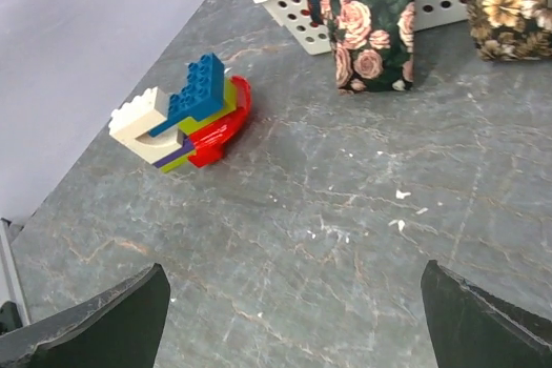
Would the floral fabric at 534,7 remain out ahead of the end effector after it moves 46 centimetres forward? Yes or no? no
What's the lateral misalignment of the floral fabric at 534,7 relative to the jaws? 5.8 inches to the right
